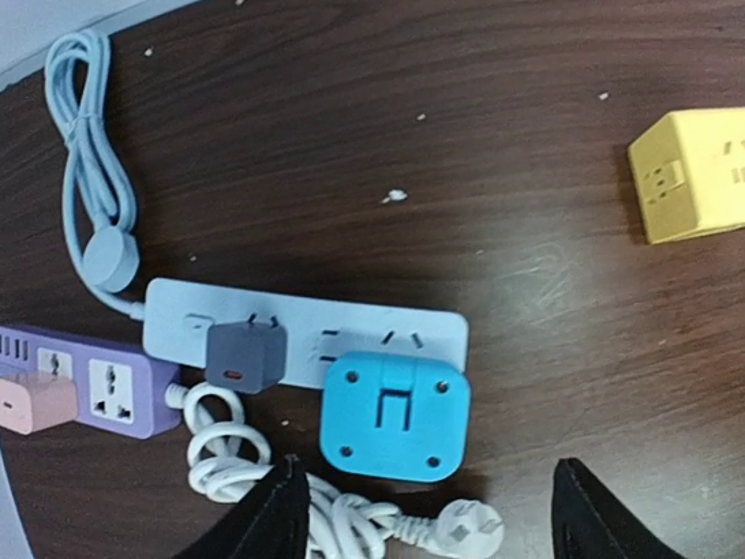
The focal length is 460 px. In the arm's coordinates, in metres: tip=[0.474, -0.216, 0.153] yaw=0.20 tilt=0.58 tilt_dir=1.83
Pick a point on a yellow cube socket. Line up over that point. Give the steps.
Yellow cube socket: at (706, 171)
Spot straight below the gripper: (438, 402)
Gap right in the image ~ 0.127 m
Gap up in the image ~ 0.102 m
Image right, in the arm's axes = (cos(yaw), sin(yaw)) = (cos(0.20), sin(0.20)) = (0.980, 0.199)
Image up, in the arm's axes = (-sin(yaw), cos(yaw)) = (-0.199, 0.980)
Move = gap right * image right + gap up * image up = 0.127 * (0.980, 0.199) + 0.102 * (-0.199, 0.980) = (0.104, 0.125) m
Goal = tip + move = (0.474, -0.216) + (0.104, 0.125) = (0.578, -0.091) m
Distance to move = sqrt(0.104**2 + 0.125**2) = 0.163 m
Already lined up (within 0.02 m)? 0.163 >= 0.02, so no
